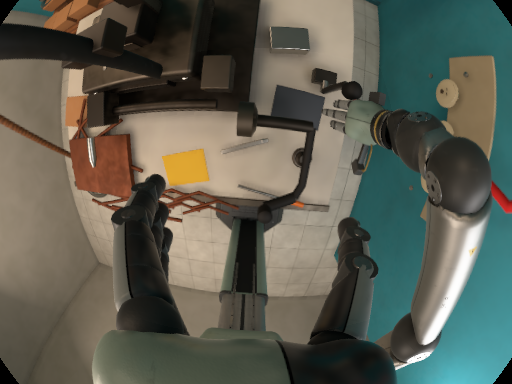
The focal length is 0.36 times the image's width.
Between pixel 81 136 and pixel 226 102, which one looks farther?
pixel 81 136

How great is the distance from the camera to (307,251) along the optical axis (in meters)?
1.847

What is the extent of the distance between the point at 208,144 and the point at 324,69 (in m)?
0.508

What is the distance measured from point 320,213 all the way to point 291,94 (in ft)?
4.303

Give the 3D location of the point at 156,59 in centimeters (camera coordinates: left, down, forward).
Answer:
(27.4, -36.4, 36.1)

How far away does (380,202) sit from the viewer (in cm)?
120.1

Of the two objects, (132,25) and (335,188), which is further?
(335,188)

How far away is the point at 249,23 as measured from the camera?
1.380 feet

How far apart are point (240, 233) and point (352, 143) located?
117.0 centimetres

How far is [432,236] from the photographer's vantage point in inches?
4.54

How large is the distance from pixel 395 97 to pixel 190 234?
2207mm

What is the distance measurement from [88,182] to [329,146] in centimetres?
113.7

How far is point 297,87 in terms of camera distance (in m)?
0.556

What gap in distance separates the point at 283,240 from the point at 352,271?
1776mm

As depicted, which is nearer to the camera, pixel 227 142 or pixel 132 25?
pixel 132 25

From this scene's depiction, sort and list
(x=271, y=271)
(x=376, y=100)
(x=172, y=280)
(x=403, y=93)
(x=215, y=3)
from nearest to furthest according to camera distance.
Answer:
(x=376, y=100) < (x=215, y=3) < (x=403, y=93) < (x=271, y=271) < (x=172, y=280)

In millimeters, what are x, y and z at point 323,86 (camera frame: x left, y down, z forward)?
(-218, -341, 499)

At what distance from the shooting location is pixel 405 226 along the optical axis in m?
0.897

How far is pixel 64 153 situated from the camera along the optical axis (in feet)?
3.339

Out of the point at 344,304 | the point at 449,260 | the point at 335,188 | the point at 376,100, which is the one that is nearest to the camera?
the point at 344,304

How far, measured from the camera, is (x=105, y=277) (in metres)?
1.884

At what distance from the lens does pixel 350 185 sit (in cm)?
153.9

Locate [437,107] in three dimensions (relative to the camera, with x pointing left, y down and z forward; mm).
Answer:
(-1037, -483, 598)
